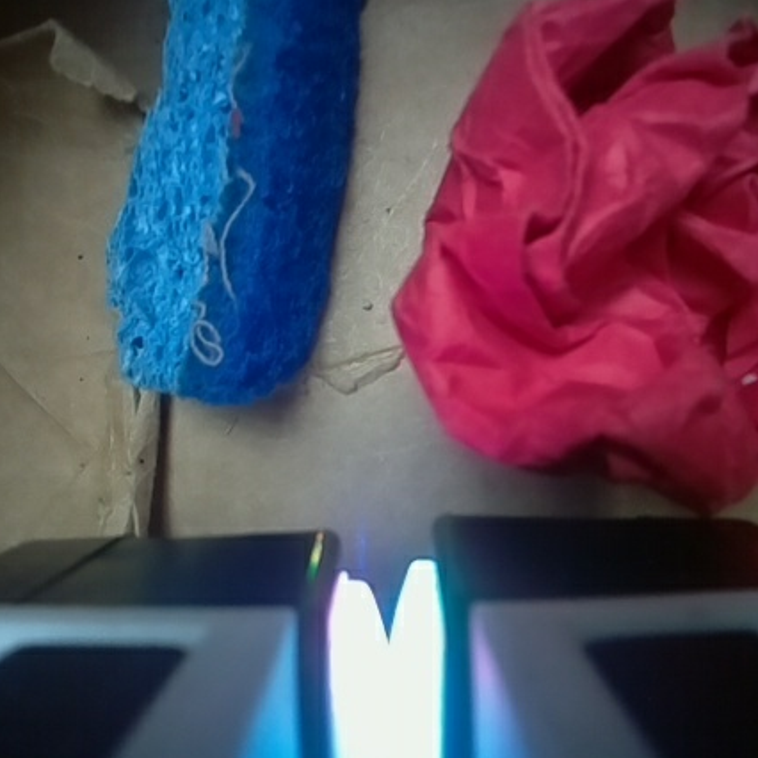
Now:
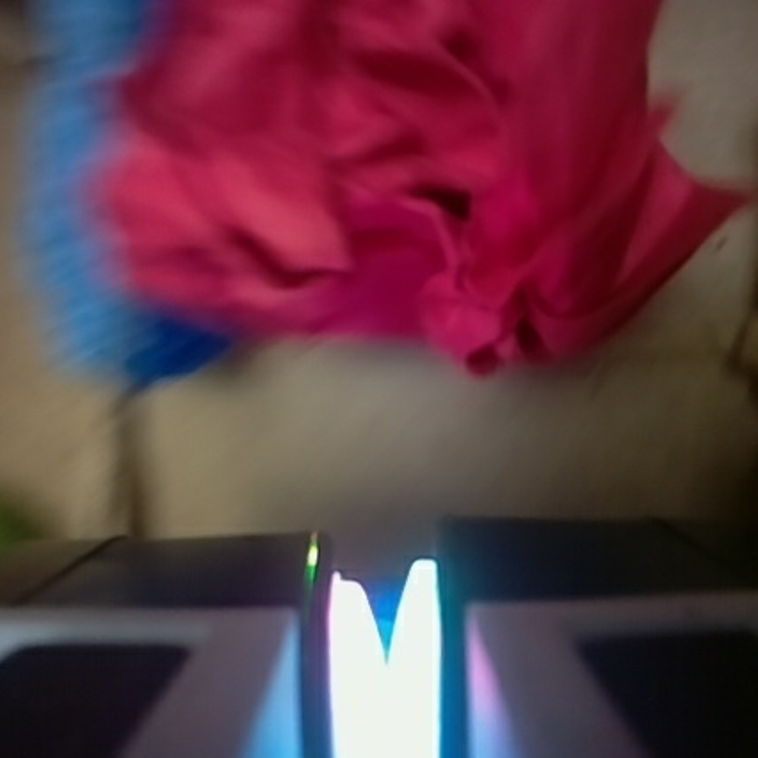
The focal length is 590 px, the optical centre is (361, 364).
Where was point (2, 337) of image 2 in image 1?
[40, 377]
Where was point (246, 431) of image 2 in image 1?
[296, 467]
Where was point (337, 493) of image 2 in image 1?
[391, 529]
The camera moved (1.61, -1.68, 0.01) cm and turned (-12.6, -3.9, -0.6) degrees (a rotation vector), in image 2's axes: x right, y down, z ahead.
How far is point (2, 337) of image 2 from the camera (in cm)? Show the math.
Same point in image 1: (40, 377)
Lens distortion: too large to triangulate
Depth ≈ 10.8 cm
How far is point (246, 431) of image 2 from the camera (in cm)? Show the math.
Same point in image 1: (296, 467)
Lens distortion: small
Without the rotation = (296, 467) rotated by (12.6, 3.9, 0.6) degrees = (337, 336)
Disparity in y = 336 − 431 = -95 px
Pixels from centre = 336 − 364 = -28 px
Depth = (focal length × move down − pixels from centre × move ahead) / disparity = (590 × (-1.68) − (-28) × 0.01) / (-95) = (-991.2 − (-0.28)) / (-95) = -990.92 / (-95) = 10.4 cm
